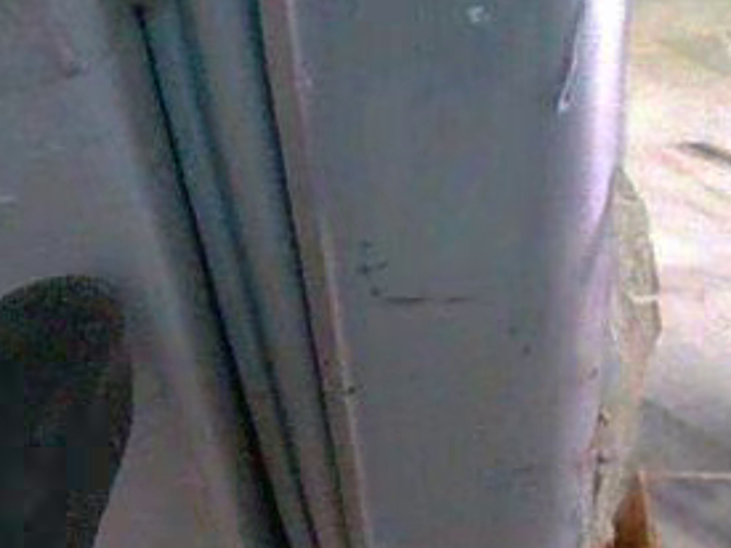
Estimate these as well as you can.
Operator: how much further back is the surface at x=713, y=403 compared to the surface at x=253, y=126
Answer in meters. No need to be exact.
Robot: about 0.92 meters
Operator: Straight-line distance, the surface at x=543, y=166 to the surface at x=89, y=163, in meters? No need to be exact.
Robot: about 0.04 meters
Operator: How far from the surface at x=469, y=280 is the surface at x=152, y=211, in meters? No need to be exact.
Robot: about 0.03 meters
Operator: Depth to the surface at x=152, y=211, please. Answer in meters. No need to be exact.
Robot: about 0.10 meters
